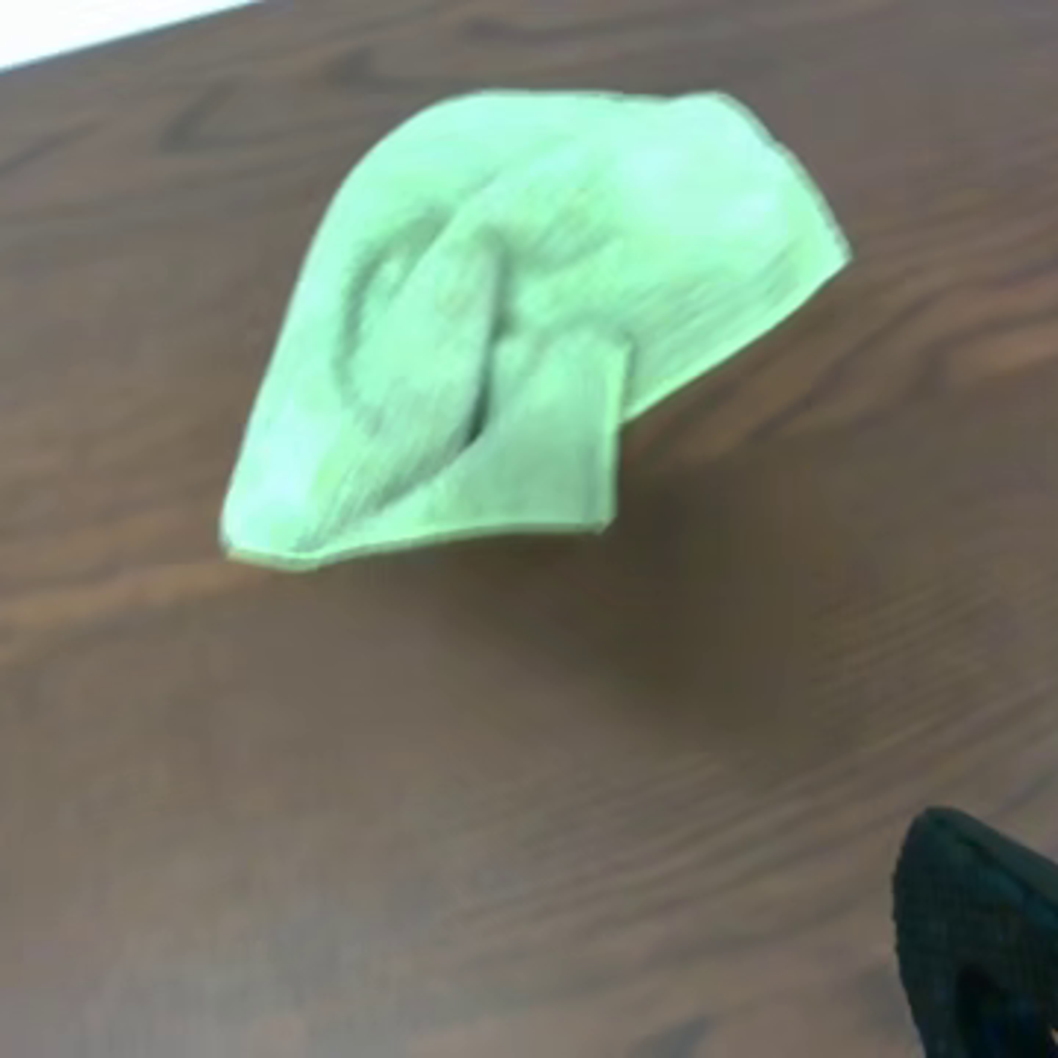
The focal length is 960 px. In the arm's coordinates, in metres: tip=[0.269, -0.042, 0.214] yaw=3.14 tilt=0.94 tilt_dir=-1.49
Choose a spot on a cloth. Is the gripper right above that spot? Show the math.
Cloth: at (509, 327)
Going straight down, the gripper lands at: (516, 992)
Offset right in the picture ~ 0.009 m
Offset up in the picture ~ 0.234 m
Picture right, in the arm's axes = (cos(yaw), sin(yaw)) = (cos(3.14), sin(3.14)) = (-1.000, 0.002)
Picture up, in the arm's axes = (-sin(yaw), cos(yaw)) = (-0.002, -1.000)
Move = offset right * picture right + offset up * picture up = 0.009 * (-1.000, 0.002) + 0.234 * (-0.002, -1.000) = (-0.009, -0.234) m
Target = tip + move = (0.269, -0.042) + (-0.009, -0.234) = (0.260, -0.276) m
Distance to move = sqrt((-0.009)**2 + (-0.234)**2) = 0.234 m
Lined up (within 0.02 m)? 0.234 >= 0.02, so no
